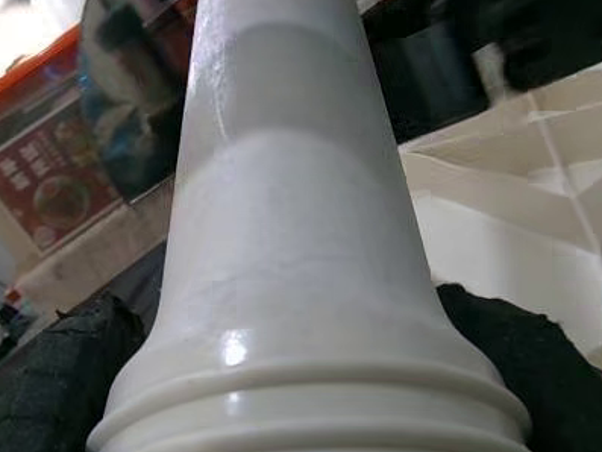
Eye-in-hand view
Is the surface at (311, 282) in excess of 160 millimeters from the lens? no
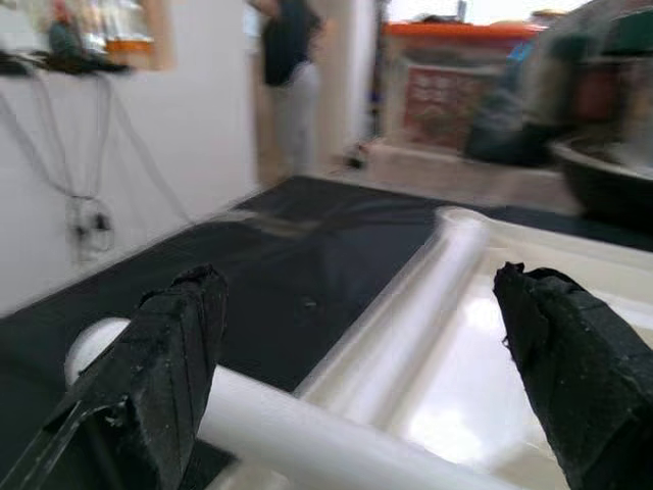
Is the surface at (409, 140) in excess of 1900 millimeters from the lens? no
